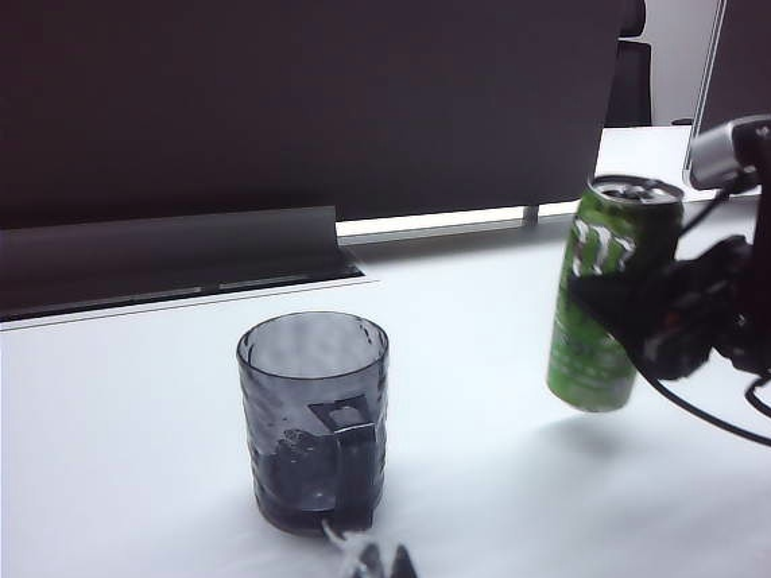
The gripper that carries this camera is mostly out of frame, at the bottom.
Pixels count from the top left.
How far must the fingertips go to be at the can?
0.276 meters.
